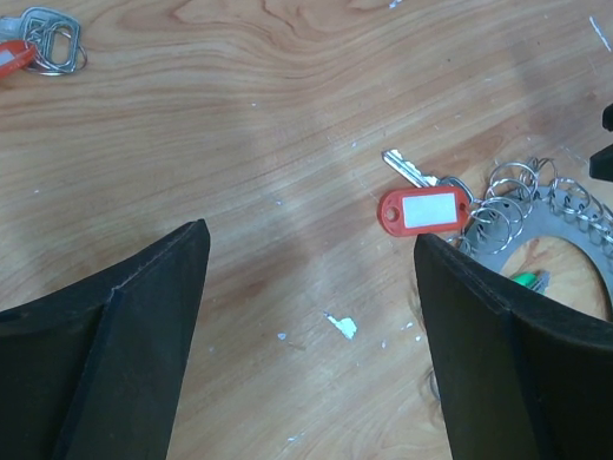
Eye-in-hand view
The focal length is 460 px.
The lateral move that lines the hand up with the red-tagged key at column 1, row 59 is 4 in to the left.
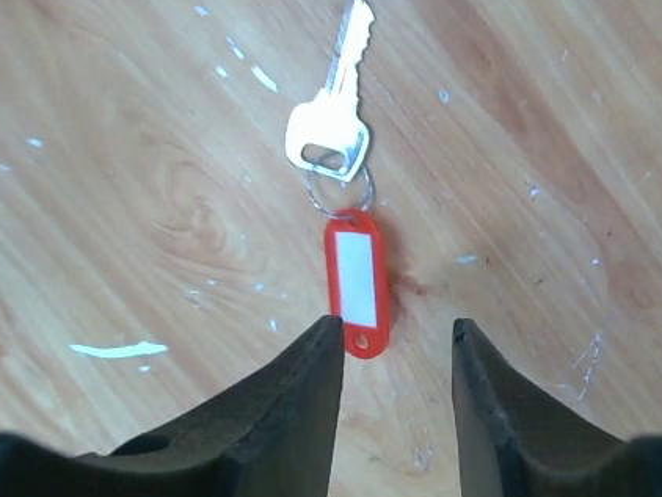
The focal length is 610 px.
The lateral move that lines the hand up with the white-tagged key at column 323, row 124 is 1 in to the left.
